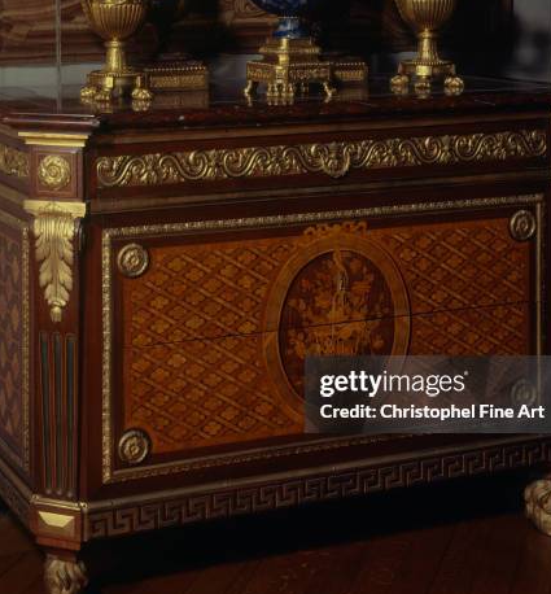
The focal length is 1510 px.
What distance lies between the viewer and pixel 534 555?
3854 mm

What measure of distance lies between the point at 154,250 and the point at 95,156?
264 millimetres

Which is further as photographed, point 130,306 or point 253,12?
point 253,12

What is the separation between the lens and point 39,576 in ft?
12.2

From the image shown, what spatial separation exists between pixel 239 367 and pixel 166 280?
11.3 inches

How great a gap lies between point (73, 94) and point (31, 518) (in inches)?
38.5

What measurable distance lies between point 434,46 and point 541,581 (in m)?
1.38

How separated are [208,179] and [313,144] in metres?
0.27

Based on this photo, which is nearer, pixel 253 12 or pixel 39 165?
pixel 39 165

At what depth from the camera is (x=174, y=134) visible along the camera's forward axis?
3.29 meters

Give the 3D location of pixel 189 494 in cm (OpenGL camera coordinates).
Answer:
(-20, -46, -349)

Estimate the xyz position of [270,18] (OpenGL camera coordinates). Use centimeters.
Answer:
(-1, 76, -412)

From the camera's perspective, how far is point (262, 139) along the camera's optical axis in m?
3.40

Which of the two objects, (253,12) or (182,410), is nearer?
(182,410)

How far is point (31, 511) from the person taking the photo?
344cm

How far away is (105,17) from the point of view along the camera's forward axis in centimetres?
346

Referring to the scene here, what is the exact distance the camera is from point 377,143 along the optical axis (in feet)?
11.6

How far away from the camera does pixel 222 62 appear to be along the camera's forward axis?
13.4 ft

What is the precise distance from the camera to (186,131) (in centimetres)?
330

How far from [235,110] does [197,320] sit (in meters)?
0.48

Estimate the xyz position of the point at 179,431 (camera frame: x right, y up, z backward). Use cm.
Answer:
(-22, -31, -347)
